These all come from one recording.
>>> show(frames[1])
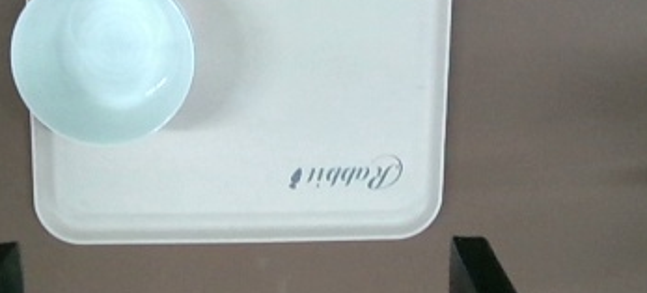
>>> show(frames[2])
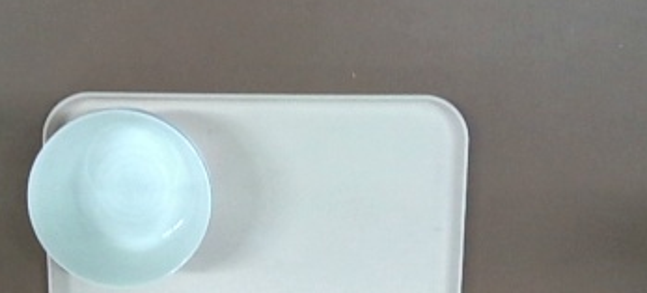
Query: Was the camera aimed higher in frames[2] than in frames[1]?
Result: yes
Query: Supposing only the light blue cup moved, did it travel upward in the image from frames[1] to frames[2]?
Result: no
